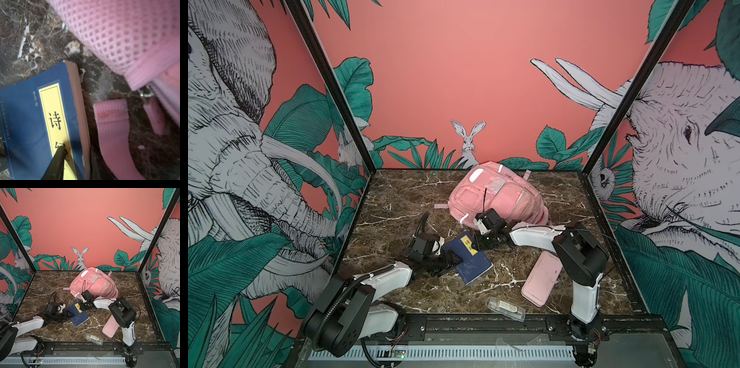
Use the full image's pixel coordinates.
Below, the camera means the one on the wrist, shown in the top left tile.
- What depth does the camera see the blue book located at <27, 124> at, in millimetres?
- roughly 107 mm
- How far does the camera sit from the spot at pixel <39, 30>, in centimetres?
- roughly 10.6 cm
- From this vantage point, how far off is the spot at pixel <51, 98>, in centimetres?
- roughly 9.0 cm
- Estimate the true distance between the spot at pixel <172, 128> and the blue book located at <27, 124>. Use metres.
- roughly 0.133 m
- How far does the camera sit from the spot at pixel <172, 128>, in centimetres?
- roughly 7.5 cm
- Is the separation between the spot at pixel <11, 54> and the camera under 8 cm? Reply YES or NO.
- NO
